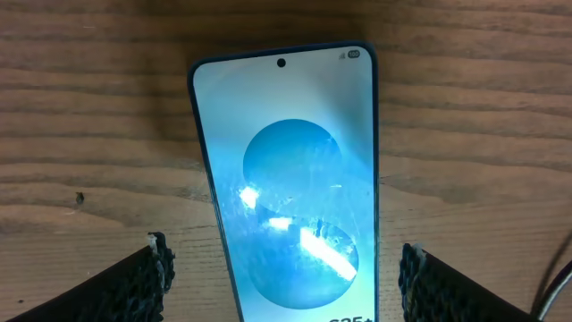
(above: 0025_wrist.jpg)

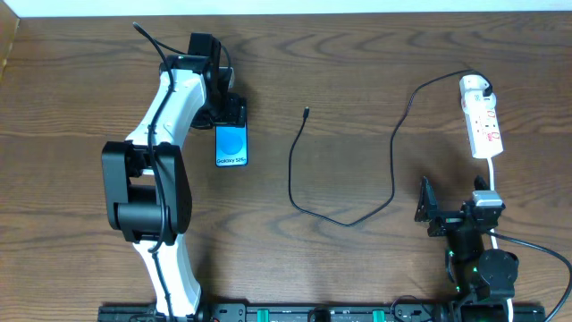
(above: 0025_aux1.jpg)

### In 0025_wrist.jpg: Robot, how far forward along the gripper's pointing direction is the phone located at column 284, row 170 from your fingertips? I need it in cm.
About 4.1 centimetres.

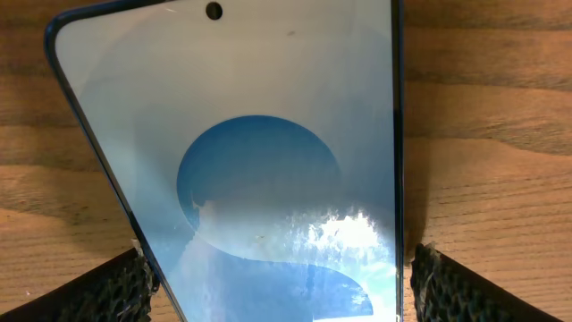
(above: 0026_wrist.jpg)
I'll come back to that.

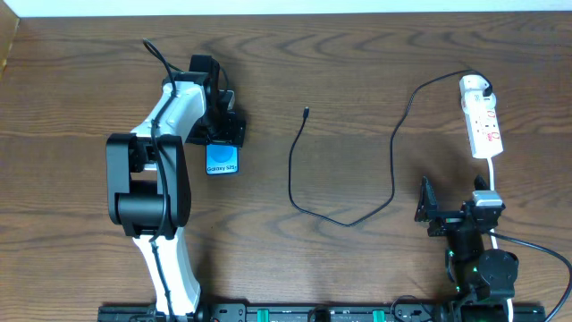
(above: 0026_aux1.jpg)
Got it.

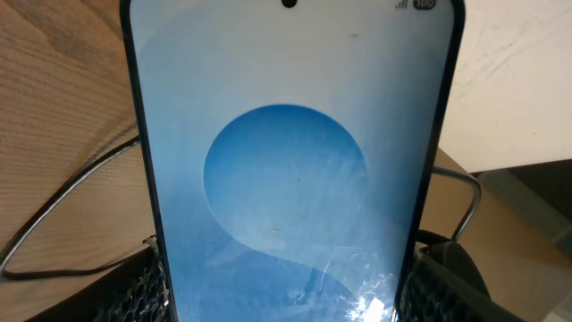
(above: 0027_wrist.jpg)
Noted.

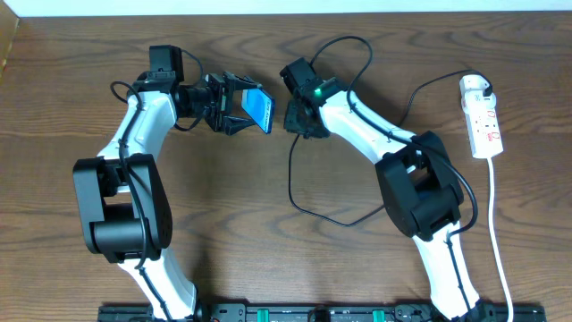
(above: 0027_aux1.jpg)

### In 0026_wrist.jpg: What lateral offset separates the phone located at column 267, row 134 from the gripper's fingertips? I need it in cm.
Left by 0.4 centimetres.

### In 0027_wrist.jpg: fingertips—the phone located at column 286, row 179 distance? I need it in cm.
About 3.3 centimetres.

